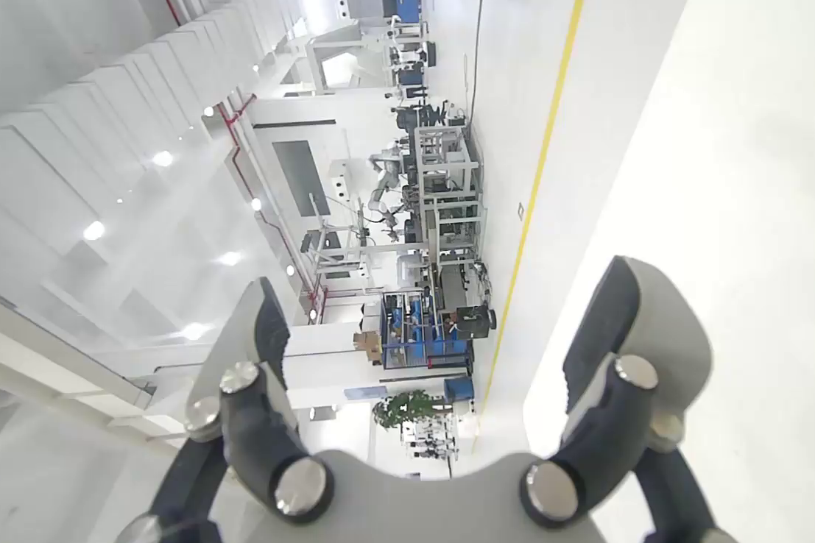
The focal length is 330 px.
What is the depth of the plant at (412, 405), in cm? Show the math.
Real span ≈ 115.1 cm
Endpoints: (374, 417), (439, 397)
Apparent span = √((439 − 374)² + (417 − 397)²) = 68 px
Depth = focal length × real span ÷ apparent span = 330 × 115.1 ÷ 68 = 558.6 cm
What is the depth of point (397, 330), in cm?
507.7
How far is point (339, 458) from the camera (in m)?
0.062
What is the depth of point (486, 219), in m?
4.094
